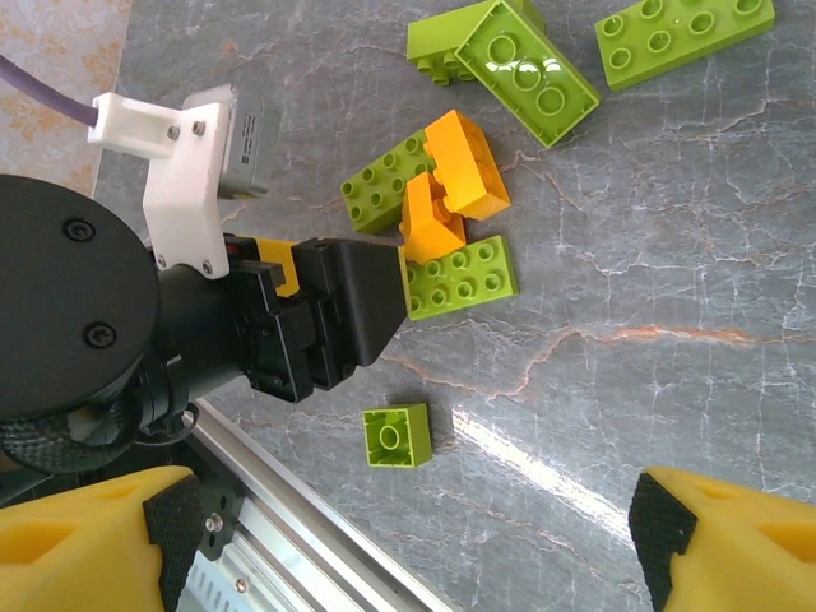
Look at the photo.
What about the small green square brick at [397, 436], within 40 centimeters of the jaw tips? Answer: yes
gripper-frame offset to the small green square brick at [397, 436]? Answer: 0.9 centimeters to the left; 11.3 centimeters down; 14.4 centimeters forward
